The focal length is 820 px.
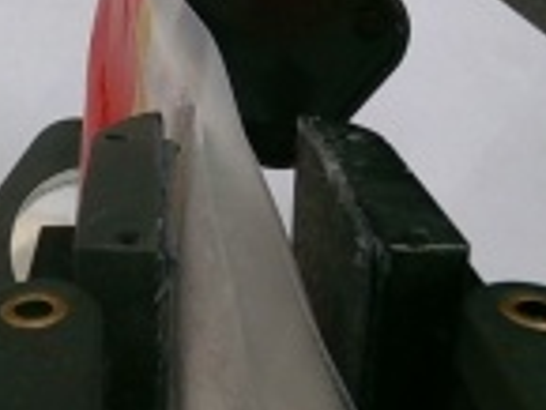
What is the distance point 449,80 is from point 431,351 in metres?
0.365

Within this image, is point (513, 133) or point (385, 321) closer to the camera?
point (385, 321)

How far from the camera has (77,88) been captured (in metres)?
0.342

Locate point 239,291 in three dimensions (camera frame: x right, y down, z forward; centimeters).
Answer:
(-0.4, 0.9, 8.9)

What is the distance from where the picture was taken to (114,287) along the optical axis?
0.261 feet

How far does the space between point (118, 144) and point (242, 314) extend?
0.028m

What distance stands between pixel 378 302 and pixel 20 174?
0.549 feet

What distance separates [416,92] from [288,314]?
34.7 cm

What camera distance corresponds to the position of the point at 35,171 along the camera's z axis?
230mm

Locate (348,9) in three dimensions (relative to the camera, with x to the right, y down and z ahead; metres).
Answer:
(0.018, -0.050, 0.211)

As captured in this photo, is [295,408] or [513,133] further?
[513,133]

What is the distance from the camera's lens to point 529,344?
0.076 meters

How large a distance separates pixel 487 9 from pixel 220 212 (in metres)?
0.408

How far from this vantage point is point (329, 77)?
0.223 meters

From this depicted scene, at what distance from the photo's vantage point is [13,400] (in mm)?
63

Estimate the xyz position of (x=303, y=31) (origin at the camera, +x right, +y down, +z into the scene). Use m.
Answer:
(0.007, -0.046, 0.217)

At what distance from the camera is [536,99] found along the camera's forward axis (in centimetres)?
45.4

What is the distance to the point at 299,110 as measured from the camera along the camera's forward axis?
231 millimetres

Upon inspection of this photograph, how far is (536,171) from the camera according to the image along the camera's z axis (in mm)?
432
